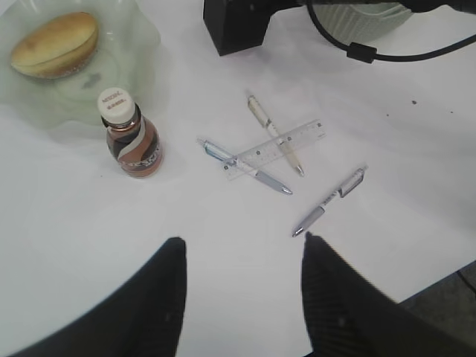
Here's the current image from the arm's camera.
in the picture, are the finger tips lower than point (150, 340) no
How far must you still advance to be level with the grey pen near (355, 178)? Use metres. 0.368 metres
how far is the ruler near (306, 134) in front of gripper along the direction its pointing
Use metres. 0.408 metres
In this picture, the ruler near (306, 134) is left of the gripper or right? right
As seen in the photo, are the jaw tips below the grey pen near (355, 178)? yes
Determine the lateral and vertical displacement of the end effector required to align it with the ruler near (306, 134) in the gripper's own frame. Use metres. 0.093 metres right and 0.074 metres down
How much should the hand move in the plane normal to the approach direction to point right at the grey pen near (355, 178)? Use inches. 6.2 inches right and 5.0 inches down
